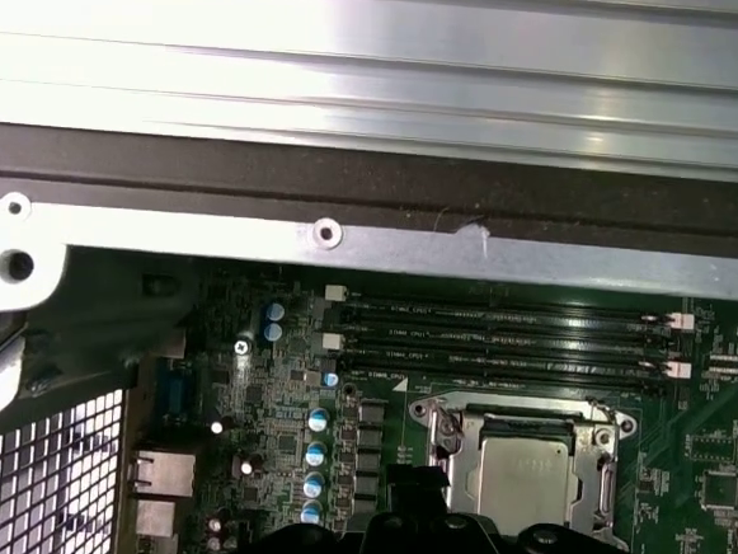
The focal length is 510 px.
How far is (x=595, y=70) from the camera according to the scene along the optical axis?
0.841 feet

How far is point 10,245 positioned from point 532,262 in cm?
8.4

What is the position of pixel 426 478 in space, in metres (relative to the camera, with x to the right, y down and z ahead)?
(0.016, 0.055, 0.138)

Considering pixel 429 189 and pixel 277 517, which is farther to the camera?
pixel 277 517

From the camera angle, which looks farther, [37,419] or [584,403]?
[584,403]

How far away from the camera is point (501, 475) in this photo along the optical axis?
0.218m

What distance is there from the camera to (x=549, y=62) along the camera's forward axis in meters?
0.257

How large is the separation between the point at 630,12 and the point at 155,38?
246 mm

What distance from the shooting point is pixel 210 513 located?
224mm

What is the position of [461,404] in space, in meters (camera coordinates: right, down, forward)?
(0.041, 0.057, 0.225)

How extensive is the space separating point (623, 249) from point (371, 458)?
0.168 meters

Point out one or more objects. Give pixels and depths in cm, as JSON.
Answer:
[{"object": "cpu", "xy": [522, 474], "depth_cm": 21.7}]

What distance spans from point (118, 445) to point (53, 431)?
4.5 cm

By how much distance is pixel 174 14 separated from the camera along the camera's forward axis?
0.260 meters

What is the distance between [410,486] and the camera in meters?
0.133

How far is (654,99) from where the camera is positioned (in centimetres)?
25.5

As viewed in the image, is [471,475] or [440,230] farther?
[471,475]

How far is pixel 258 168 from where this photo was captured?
0.079 meters
